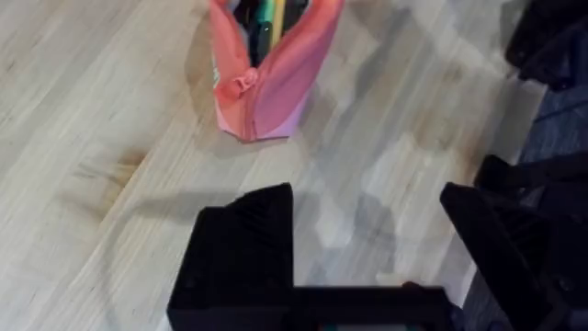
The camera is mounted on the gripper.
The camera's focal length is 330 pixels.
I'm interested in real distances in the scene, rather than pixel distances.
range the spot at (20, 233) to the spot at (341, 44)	35.9 cm.
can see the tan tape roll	No.
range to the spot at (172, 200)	31.6 cm.
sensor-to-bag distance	26.0 cm.
